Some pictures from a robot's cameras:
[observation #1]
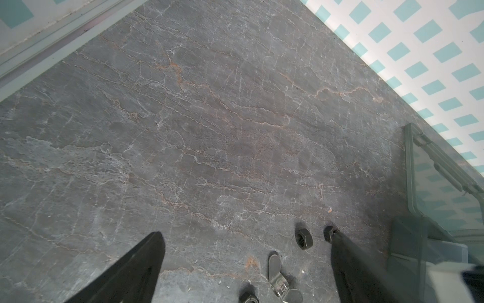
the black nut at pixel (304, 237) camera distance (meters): 0.216
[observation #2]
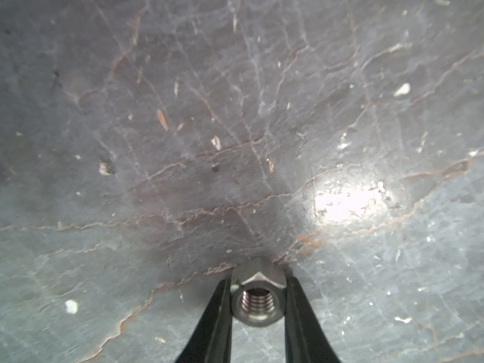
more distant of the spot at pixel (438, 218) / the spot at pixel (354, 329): spot at pixel (354, 329)
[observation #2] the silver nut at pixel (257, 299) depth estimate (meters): 0.091
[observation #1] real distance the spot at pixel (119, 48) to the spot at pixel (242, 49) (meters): 0.172
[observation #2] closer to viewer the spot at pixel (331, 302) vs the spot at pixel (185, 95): spot at pixel (185, 95)
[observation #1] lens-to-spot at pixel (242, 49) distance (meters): 0.279
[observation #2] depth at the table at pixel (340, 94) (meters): 0.071
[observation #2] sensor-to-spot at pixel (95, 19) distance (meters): 0.071
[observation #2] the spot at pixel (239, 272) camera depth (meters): 0.091
